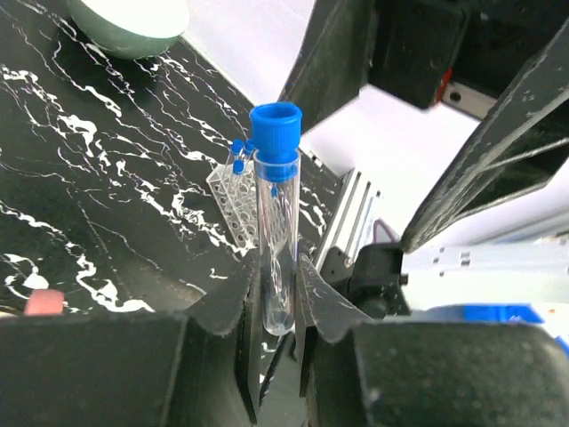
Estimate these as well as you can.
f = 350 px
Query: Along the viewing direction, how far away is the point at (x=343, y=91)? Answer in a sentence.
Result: The camera is 0.177 m from the point at (x=343, y=91).
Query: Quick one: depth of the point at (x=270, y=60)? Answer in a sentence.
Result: I'd estimate 0.610 m.
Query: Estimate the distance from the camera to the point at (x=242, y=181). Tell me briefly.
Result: Depth: 0.498 m.
